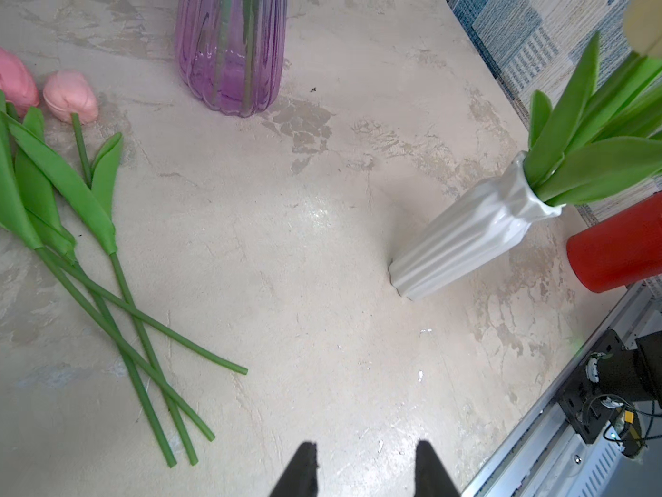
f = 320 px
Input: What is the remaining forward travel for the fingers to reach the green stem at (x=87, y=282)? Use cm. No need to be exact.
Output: ~15 cm.
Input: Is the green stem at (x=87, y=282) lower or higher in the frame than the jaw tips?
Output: Higher.
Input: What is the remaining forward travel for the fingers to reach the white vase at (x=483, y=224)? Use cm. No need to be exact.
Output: ~18 cm.
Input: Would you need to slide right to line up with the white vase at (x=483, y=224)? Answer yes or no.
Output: Yes.
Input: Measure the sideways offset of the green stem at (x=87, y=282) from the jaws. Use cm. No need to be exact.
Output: Left: 21 cm.
